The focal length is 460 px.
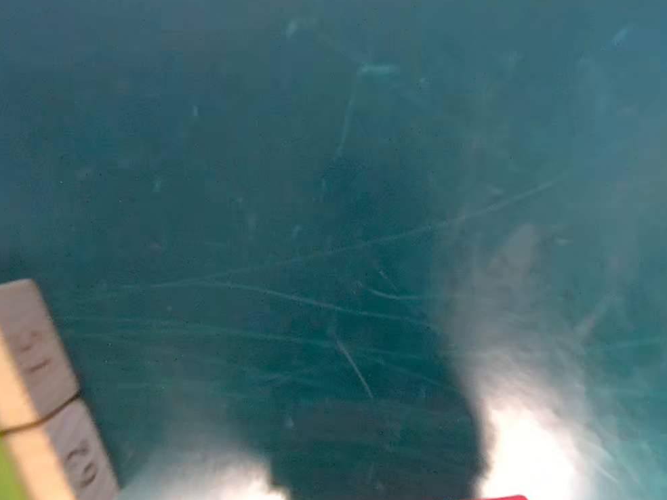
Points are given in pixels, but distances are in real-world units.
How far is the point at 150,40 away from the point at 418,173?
0.182 feet

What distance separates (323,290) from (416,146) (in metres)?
0.03

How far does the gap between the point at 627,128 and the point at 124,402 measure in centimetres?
12.3

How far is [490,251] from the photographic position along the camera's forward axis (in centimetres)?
9.6

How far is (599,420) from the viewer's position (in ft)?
0.33

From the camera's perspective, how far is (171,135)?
99 mm

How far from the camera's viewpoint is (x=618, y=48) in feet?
0.29

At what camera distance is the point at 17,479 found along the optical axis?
9.6 cm

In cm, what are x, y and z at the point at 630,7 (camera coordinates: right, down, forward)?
(5.8, -4.4, 8.8)

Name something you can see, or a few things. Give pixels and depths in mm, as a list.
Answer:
- green mat (383, 159): 96 mm

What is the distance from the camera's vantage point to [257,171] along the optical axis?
0.322ft

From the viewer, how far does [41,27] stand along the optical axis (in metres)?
0.10

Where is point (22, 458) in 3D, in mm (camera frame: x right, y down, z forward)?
(-62, 40, 97)

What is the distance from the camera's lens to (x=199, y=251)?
0.10 meters

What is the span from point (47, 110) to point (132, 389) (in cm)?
5.5
